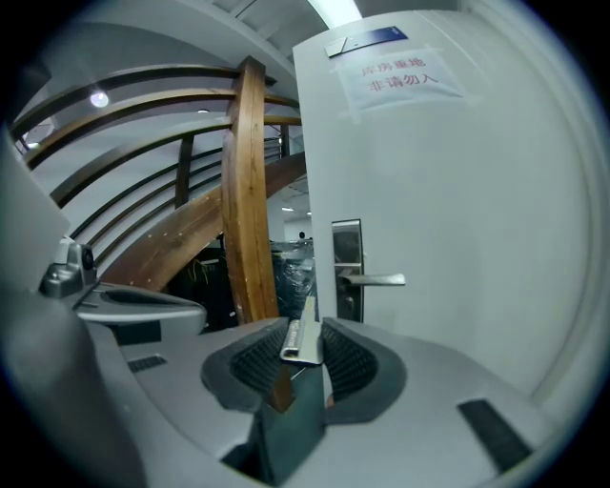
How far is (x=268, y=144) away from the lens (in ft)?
8.148

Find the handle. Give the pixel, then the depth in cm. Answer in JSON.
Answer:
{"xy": [378, 279], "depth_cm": 24.8}

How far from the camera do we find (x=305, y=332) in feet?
0.336

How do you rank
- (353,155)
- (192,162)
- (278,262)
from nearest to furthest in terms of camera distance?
1. (353,155)
2. (278,262)
3. (192,162)

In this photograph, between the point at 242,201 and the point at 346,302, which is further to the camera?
the point at 242,201

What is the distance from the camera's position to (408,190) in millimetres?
249

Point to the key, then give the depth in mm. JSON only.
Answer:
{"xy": [302, 338], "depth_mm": 97}

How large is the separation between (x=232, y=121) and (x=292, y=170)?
571 mm

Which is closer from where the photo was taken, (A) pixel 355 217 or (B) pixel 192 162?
(A) pixel 355 217

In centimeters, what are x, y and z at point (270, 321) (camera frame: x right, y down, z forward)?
(-2.7, 5.7, 9.9)

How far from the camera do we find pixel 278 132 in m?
2.689

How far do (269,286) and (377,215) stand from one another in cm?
52.4

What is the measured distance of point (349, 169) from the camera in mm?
307

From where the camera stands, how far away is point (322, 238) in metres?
0.362

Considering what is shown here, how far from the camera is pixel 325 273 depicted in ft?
1.202

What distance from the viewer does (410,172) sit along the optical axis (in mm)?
241

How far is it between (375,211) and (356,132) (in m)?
0.200

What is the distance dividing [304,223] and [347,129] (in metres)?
2.992

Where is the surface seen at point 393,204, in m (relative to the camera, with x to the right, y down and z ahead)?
(0.181, -0.084, 0.268)
